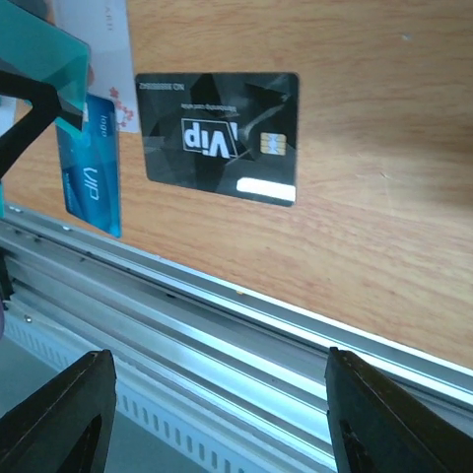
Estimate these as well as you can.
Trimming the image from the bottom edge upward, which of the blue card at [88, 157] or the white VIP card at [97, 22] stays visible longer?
The white VIP card.

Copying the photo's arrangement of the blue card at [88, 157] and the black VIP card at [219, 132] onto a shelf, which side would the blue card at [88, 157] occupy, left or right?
Left.

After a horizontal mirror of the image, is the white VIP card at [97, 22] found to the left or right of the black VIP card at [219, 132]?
Right.

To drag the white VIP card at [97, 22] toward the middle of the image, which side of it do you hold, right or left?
Right.

